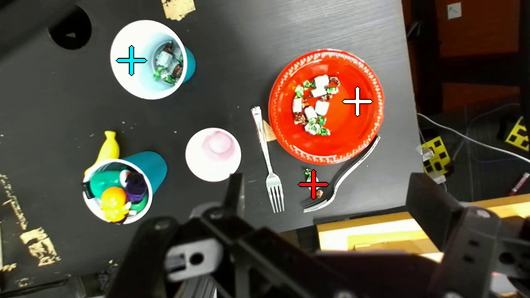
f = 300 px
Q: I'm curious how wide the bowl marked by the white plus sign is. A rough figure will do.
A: approx. 7 inches
